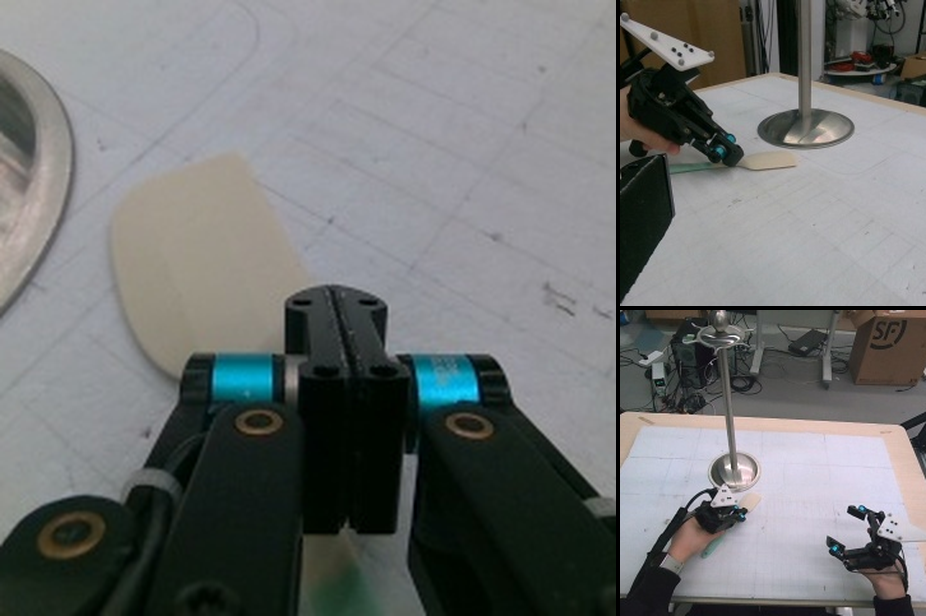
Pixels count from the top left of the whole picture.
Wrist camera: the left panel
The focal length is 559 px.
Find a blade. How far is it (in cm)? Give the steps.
Position in the image: (201, 262)
Edge pixels: (120, 296), (288, 240)
Size in pixels = √((288 − 120)² + (296 − 240)²) = 177 px
Physical size ≈ 4.3 cm
Distance = focal length × physical size ÷ size in pixels = 559 × 4.3 ÷ 177 = 13.6 cm
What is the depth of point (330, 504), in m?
0.078
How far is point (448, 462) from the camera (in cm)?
6.2
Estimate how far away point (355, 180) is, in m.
0.148
